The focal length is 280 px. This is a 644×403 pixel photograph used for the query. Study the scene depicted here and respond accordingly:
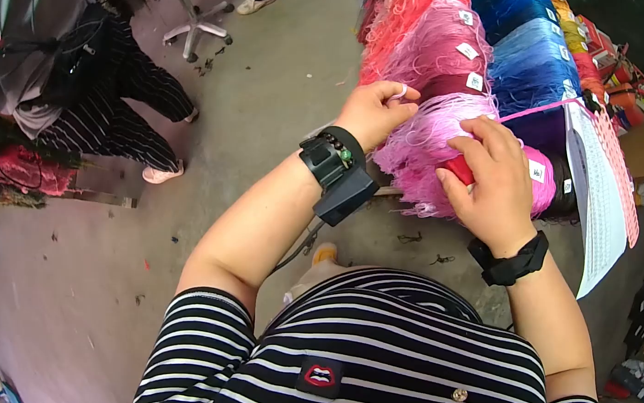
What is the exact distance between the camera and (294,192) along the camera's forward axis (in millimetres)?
303

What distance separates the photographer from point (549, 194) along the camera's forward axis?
0.28 m

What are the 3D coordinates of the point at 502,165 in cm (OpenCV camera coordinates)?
(18.0, -3.5, 24.2)

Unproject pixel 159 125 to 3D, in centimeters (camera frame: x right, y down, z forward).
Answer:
(-89.7, -39.8, 132.7)

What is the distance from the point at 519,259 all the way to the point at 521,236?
25 mm

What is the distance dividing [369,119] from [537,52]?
356 mm

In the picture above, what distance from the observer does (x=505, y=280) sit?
24.9 cm

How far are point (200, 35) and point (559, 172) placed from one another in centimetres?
181.4

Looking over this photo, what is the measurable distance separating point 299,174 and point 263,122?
113.5 cm

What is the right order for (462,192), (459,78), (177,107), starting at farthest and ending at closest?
(177,107) > (459,78) > (462,192)

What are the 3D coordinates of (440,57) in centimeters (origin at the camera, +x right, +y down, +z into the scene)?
(15.8, -19.9, 32.7)

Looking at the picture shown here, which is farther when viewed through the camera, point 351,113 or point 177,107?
point 177,107

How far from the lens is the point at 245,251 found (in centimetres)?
29.3

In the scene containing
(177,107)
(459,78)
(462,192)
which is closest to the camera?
(462,192)

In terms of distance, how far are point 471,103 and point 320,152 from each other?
0.634ft

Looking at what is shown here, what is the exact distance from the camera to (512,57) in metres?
0.39

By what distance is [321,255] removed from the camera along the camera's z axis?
1.30m

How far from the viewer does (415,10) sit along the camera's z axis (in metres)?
0.42

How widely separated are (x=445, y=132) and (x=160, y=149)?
105.4cm

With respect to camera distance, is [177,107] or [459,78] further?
[177,107]

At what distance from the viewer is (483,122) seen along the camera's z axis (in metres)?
0.26

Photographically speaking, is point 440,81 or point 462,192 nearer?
point 462,192

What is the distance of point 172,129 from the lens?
4.372 feet
